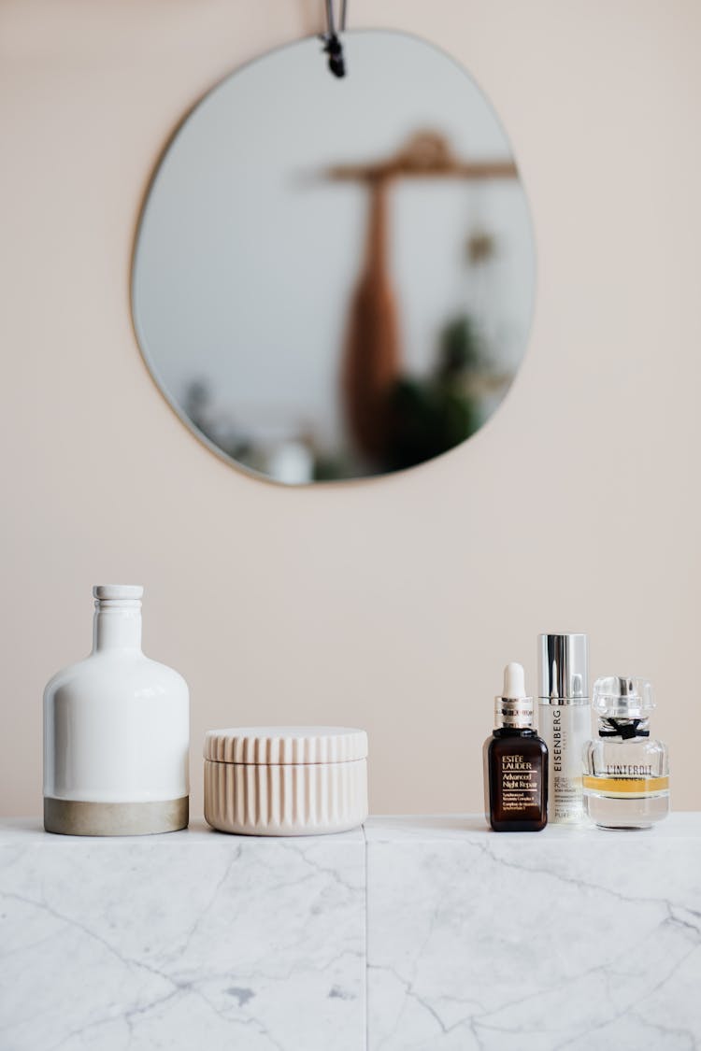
Question: Judging by the image, how wide do you think the serum bottle @ (x=565, y=722) is in mm? No need to be exact. Answer in JSON.
Answer: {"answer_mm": 33}

Question: What does the ribbed ceramic jar measure lengthwise in mm? No need to be exact. Answer in JSON.
Answer: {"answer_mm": 96}

Question: Tell which of the white ceramic bottle @ (x=116, y=733) and the serum bottle @ (x=565, y=722) is physically bigger. Answer in JSON.
Answer: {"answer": "white ceramic bottle"}

Question: The length of the dark amber serum bottle @ (x=514, y=761) is what in mm? No need to be exact. Answer in JSON.
Answer: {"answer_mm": 101}

Question: Distance between the clear glass perfume bottle @ (x=625, y=758) and the jar lid @ (x=286, y=745) please
In mm, please. No need to be exact. Answer in JSON.
Answer: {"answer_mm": 206}

